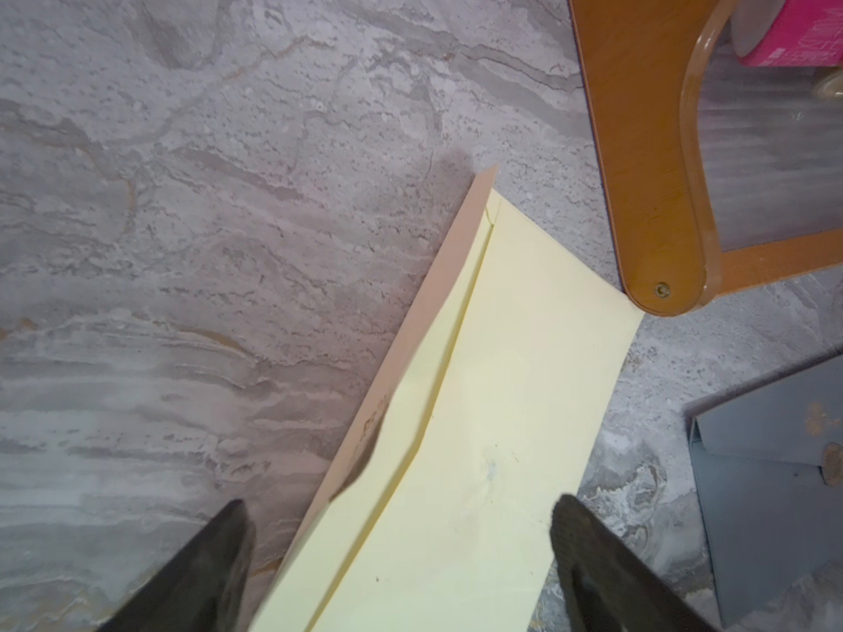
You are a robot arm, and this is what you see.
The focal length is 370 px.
With left and right reversed by mistake, which of the grey envelope located at column 783, row 522 or the cream envelope located at column 420, row 551 would be picked as 'the one on the left'? the grey envelope
Under the rule 'ignore the cream envelope located at column 420, row 551 unless it is the nearer of it and the grey envelope located at column 783, row 522 to the lens', is the cream envelope located at column 420, row 551 ignored? no
Seen from the camera, which direction should I sweep my arm to get from the cream envelope located at column 420, row 551 over to the grey envelope located at column 783, row 522: right or left? right
